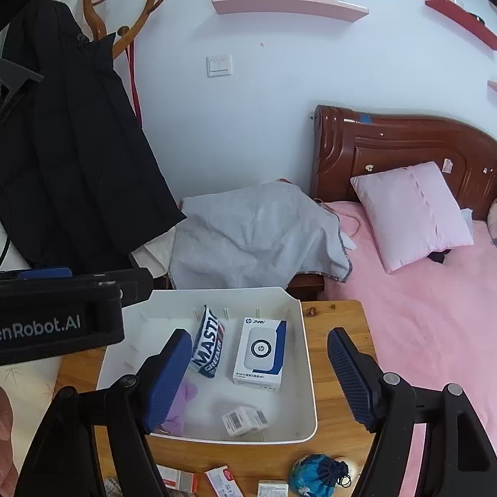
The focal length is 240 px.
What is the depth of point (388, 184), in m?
0.707
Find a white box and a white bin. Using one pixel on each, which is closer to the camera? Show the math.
White box: at (260, 358), depth ≈ 35.2 cm
White bin: at (150, 323), depth ≈ 41.7 cm
Comparison: 35.2 < 41.7
Closer to the camera: white box
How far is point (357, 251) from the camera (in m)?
0.704
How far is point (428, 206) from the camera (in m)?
0.625
